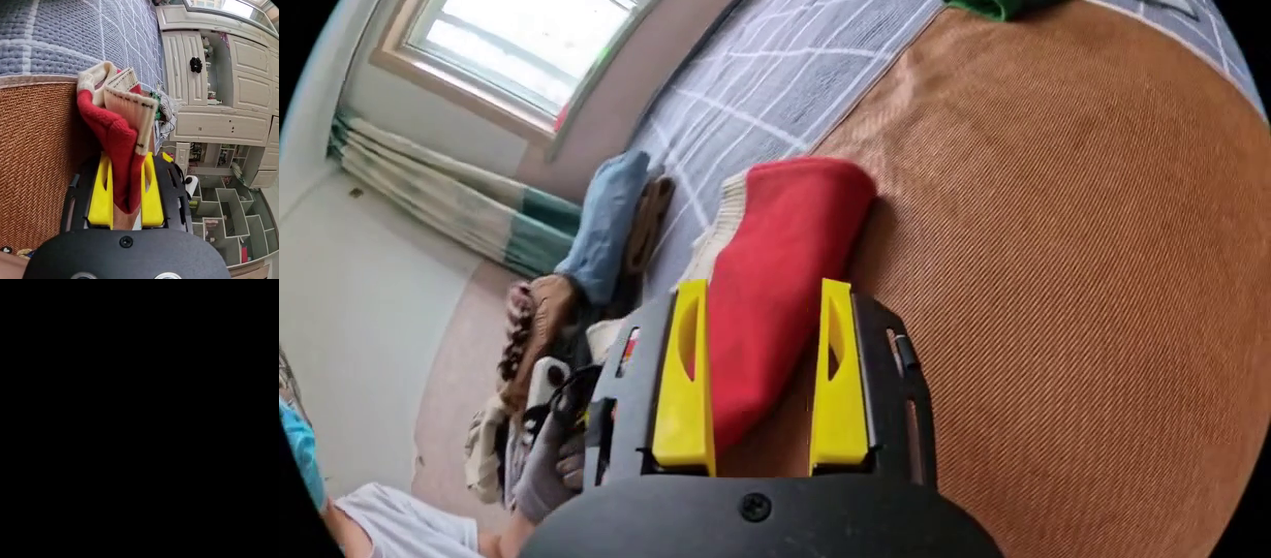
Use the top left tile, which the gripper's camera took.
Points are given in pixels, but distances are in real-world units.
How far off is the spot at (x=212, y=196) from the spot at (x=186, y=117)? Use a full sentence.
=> distance from the spot at (x=186, y=117) to the spot at (x=212, y=196) is roughly 2.67 m
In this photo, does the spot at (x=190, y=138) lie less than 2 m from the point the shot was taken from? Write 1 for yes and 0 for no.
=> 0
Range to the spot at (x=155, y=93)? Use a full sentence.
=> The camera is separated from the spot at (x=155, y=93) by 1.27 m.
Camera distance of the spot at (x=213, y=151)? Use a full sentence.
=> Along the camera's viewing axis, the spot at (x=213, y=151) is 3.67 m out.
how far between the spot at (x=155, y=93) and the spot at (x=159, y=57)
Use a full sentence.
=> Between the spot at (x=155, y=93) and the spot at (x=159, y=57), the distance is 1.42 m.
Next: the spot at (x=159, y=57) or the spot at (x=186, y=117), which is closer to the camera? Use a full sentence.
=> Of the spot at (x=159, y=57) and the spot at (x=186, y=117), nearest the camera position is the spot at (x=159, y=57).
